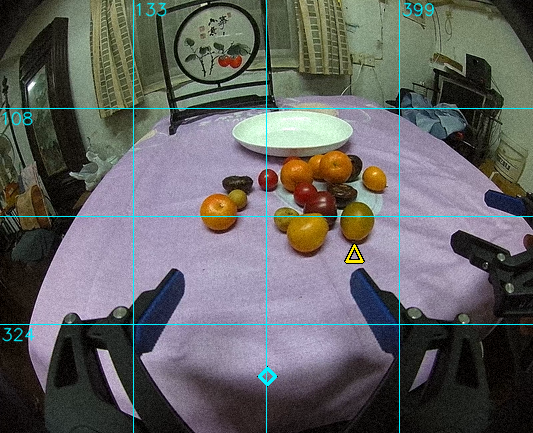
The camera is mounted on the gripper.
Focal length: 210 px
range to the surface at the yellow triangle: 19.3 centimetres
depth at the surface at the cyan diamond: 11.1 centimetres
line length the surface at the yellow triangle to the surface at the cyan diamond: 14.2 centimetres
